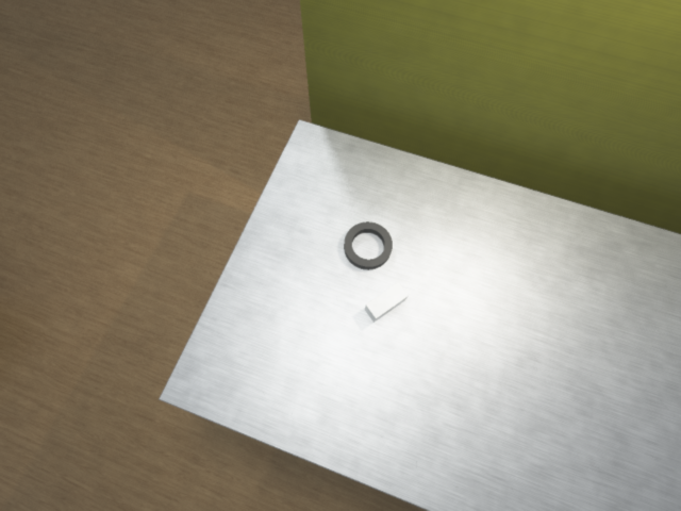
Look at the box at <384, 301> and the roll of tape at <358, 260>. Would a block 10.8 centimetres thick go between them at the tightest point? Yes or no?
no
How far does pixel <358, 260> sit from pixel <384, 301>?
approximately 11.8 centimetres
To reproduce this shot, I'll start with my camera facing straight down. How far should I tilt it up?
approximately 21 degrees
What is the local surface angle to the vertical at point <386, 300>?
approximately 89 degrees
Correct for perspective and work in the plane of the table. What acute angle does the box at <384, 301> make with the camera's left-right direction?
approximately 35 degrees
